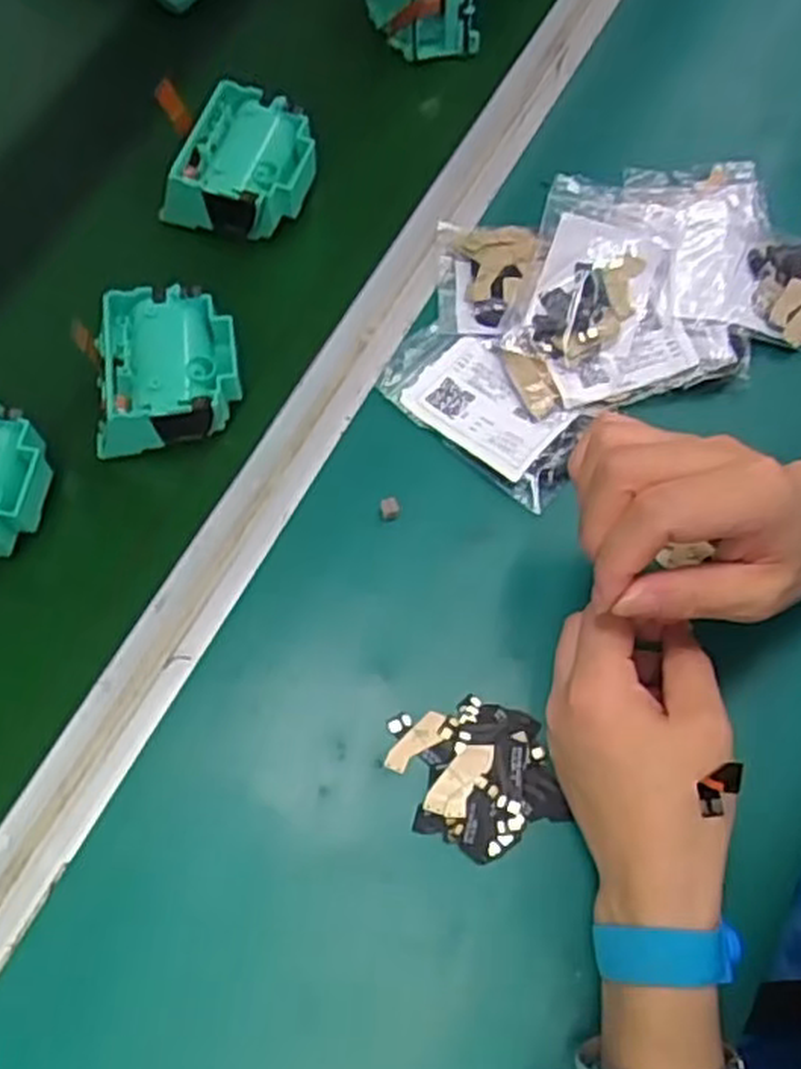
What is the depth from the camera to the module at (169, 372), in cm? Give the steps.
Opposite edges: (139, 287), (139, 455)
Actual size parallel to the image plane ≈ 8.8 cm
Size in the image = 455 - 287 = 168 px
Focal length ≈ 870 px
Distance = focal length * actual size / size in the image = 870 * 8.8 / 168 = 45.6 cm
